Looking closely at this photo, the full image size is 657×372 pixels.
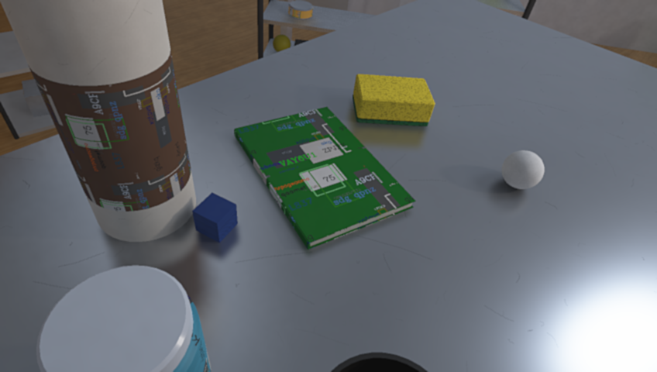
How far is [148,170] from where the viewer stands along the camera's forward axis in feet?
1.015

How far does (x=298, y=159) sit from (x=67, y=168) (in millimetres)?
233

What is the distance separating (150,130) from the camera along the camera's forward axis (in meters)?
0.291

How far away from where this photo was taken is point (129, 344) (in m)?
0.196

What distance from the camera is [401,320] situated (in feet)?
1.085

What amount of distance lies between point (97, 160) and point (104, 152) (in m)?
0.010

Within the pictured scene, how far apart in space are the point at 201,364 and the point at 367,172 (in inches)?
10.36

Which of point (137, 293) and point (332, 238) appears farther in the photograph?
point (332, 238)

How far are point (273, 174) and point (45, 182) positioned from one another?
8.58 inches

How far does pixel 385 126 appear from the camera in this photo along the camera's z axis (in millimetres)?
521

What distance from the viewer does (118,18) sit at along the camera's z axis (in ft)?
0.766

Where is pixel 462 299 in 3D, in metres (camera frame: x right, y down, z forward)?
(0.116, 0.098, 0.351)

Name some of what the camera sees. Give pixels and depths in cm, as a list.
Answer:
- book (321, 175): 42.8 cm
- sponge (392, 100): 50.1 cm
- ball (523, 170): 43.4 cm
- block (215, 217): 35.2 cm

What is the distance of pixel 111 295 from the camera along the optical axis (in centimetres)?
21.3

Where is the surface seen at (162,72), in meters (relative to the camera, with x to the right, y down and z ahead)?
(-0.113, -0.077, 0.278)

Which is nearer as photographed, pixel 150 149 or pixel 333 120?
pixel 150 149

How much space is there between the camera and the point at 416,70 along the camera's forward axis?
64.0 centimetres

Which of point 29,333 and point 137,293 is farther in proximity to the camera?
point 29,333
